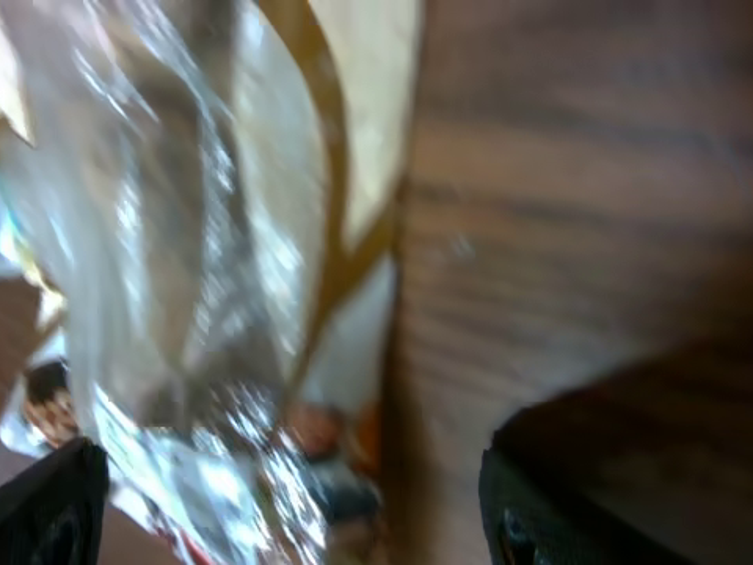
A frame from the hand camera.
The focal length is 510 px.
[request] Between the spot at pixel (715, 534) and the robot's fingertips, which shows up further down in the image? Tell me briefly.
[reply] In the image, the spot at pixel (715, 534) appears further down.
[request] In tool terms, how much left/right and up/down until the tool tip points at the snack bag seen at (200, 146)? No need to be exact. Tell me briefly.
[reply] About 2 cm to the left and 6 cm up.
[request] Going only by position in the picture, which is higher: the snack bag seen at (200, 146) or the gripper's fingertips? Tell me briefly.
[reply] In the picture, the snack bag seen at (200, 146) appears higher than the gripper's fingertips.
